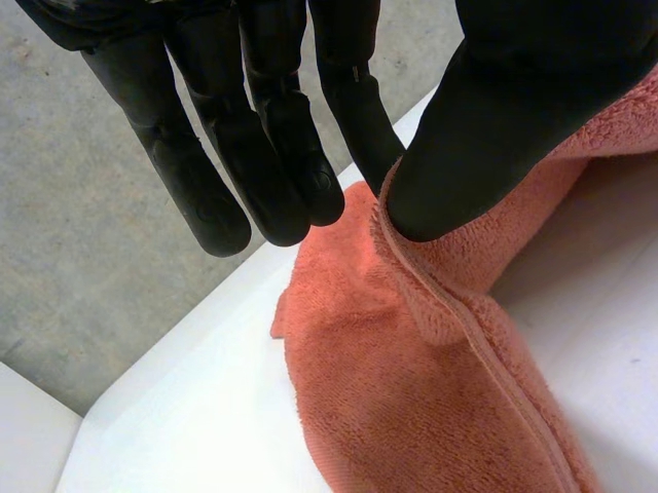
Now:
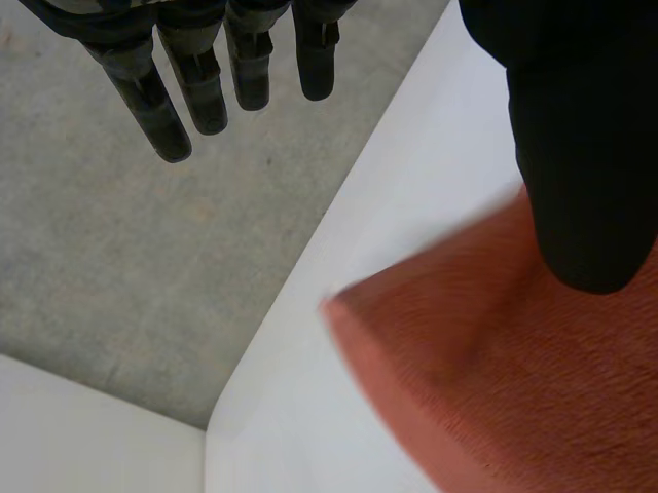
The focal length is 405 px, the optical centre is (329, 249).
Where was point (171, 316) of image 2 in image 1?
[86, 310]
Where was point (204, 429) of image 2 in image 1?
[82, 416]
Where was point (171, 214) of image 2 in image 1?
[115, 227]
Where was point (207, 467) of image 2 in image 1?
[74, 447]
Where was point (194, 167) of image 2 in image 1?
[148, 195]
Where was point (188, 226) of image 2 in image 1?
[127, 240]
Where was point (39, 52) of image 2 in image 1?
[49, 72]
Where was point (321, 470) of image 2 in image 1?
[161, 451]
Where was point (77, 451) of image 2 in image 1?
out of view
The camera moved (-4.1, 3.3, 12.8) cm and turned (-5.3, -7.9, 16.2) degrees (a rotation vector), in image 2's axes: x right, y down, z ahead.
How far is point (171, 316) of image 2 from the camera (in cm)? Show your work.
Match in image 1: (86, 310)
Lens distortion: small
With the camera's turn undone = (86, 310) rotated by (5.3, 7.9, -16.2) degrees = (178, 322)
Disparity in x = 178 − 171 = 7 px, too small to triangulate
Estimated depth ≈ 52.2 cm
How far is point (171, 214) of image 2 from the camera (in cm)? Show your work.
Match in image 1: (115, 227)
Lens distortion: small
With the camera's turn undone = (115, 227) rotated by (5.3, 7.9, -16.2) degrees = (178, 242)
Disparity in y = 242 − 214 = 28 px
Pixels from centre = 242 − 249 = -7 px
Depth = (focal length × move down − pixels from centre × move ahead) ÷ disparity = (405 × 3.3 − (-7) × 12.8) ÷ 28 = (1336.5 − (-89.6)) ÷ 28 = 1426.1 ÷ 28 = 50.9 cm
